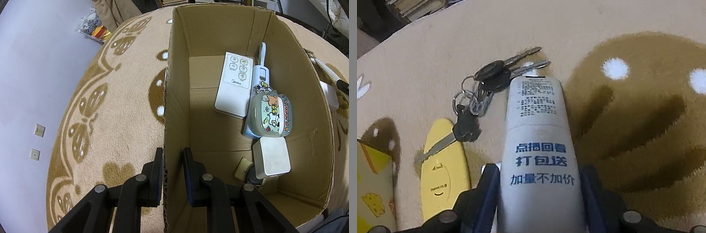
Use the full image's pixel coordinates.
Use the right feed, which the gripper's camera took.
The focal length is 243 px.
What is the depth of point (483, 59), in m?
0.252
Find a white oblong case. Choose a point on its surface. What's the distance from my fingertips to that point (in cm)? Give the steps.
Where the fingertips would meet: at (540, 175), depth ≈ 12.9 cm
White oblong case: at (538, 159), depth ≈ 10.8 cm
Ahead = object depth - fingertip depth = 10.8 - 12.9 = -2.1 cm
Right of the fingertips ≈ -0.1 cm
Down from the fingertips ≈ -1.4 cm
Straight-line distance = sqrt(ahead^2 + right^2 + down^2) = sqrt((-2.1)^2 + (-0.1)^2 + (-1.4)^2) = 2.5 cm
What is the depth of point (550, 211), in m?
0.092
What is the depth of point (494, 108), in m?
0.217
